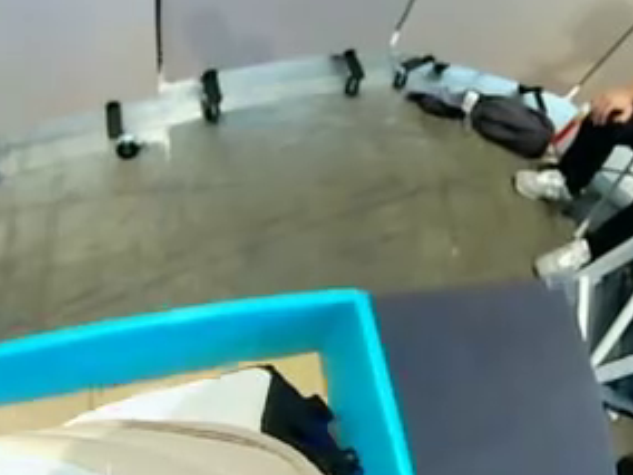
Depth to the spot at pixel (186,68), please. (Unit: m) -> The estimated depth of the spot at pixel (186,68) from the camera is 1.400 metres.
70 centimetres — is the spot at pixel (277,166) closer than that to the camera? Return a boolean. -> false
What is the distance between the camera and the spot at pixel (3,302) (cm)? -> The camera is separated from the spot at pixel (3,302) by 113.4 centimetres.
